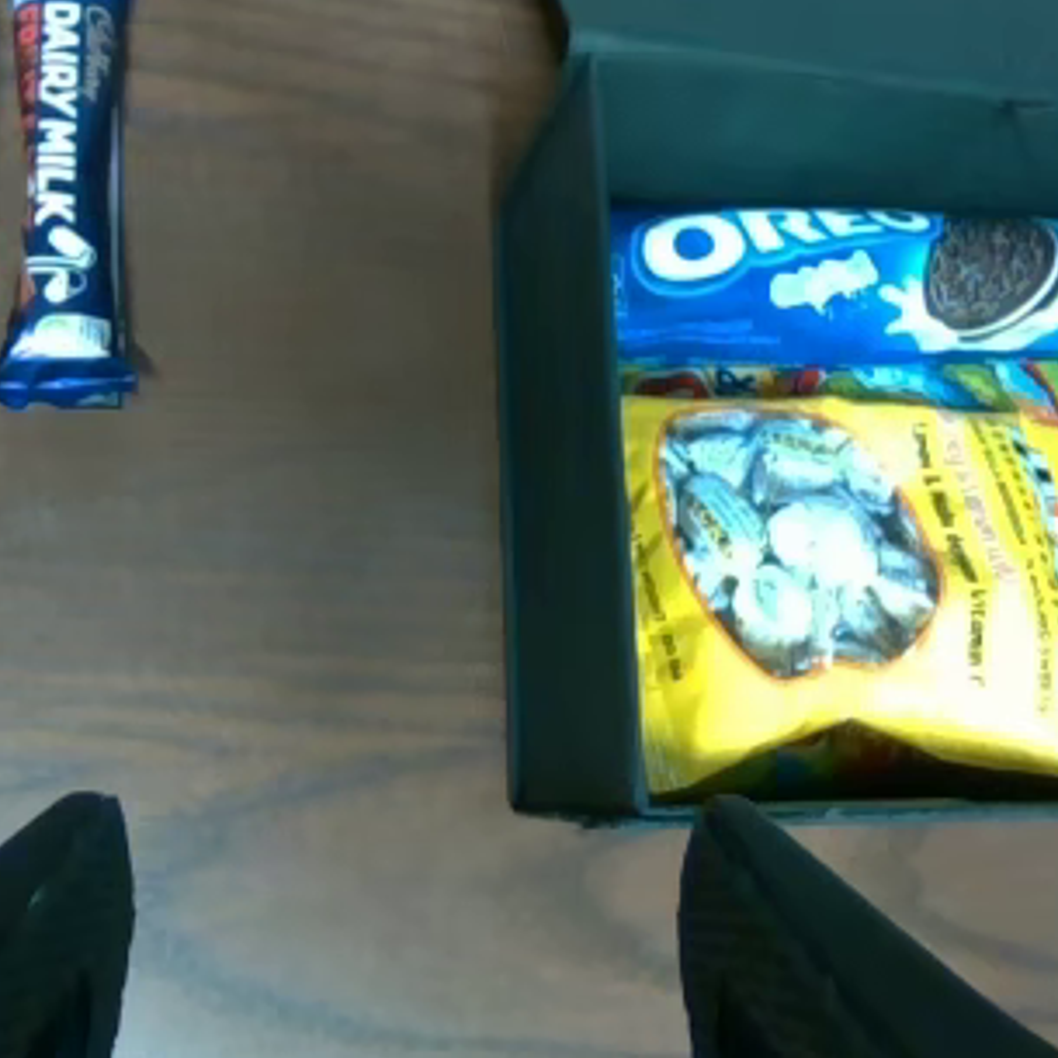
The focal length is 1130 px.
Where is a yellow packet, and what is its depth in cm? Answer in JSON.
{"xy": [900, 581], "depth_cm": 27.3}
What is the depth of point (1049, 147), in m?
0.315
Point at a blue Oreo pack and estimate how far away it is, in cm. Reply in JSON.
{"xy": [816, 286], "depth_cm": 31.2}
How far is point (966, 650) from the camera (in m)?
0.271
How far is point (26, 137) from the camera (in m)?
0.303
